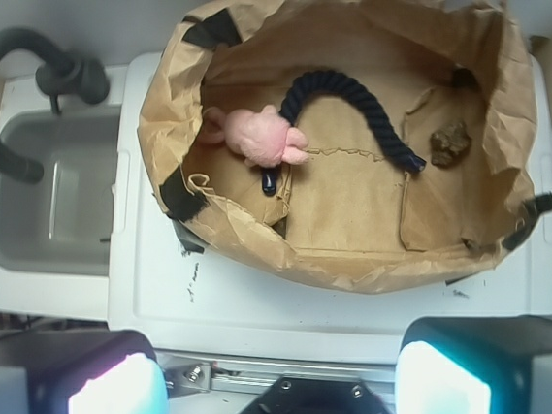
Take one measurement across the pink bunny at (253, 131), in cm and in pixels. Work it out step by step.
Actual size ≈ 4.4 cm
Edge pixels: (253, 111), (253, 165)
Size in the image = 165 - 111 = 54 px
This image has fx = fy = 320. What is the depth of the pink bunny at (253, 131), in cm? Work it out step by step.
Distance = focal length * actual size / size in the image = 320 * 4.4 / 54 = 26.1 cm
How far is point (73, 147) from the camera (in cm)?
39.5
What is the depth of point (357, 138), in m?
0.294
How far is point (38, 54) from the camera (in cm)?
27.0
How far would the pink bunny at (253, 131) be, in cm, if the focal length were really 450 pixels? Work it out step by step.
Distance = focal length * actual size / size in the image = 450 * 4.4 / 54 = 36.7 cm
